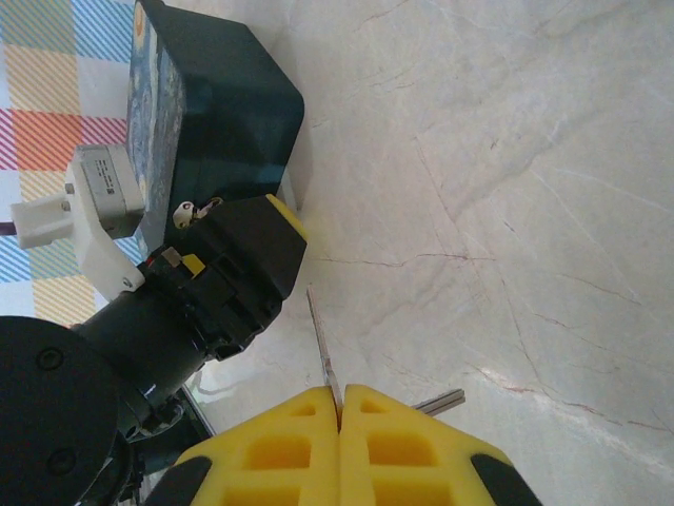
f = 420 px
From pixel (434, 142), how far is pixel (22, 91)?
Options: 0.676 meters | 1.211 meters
0.676 meters
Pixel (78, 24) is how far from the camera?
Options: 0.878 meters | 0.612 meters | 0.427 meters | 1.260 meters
0.612 meters
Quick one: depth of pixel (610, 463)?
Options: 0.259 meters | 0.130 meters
0.130 meters
